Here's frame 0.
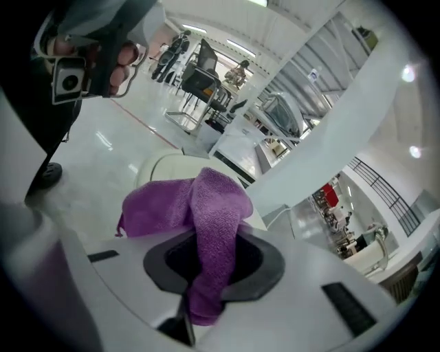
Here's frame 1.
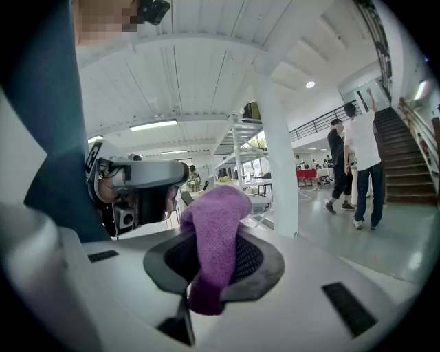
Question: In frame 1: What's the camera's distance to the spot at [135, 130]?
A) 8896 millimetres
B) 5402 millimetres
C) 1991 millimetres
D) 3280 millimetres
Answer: C)

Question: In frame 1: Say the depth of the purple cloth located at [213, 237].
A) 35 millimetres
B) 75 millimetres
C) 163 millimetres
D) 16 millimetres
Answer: B)

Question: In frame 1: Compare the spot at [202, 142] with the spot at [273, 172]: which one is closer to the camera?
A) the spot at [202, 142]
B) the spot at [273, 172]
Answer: B)

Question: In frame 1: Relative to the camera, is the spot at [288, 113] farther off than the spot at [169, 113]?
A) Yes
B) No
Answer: A)

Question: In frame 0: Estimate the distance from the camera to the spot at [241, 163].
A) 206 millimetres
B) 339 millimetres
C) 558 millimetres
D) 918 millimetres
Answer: D)

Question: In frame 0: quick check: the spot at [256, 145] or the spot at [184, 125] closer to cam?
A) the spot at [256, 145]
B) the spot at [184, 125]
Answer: B)

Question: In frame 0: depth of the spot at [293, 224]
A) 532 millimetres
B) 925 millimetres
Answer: A)

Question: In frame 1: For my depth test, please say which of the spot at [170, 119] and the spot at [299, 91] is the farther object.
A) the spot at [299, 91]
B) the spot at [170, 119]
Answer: A)

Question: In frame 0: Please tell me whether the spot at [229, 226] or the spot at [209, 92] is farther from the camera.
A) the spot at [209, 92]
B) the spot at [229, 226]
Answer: A)

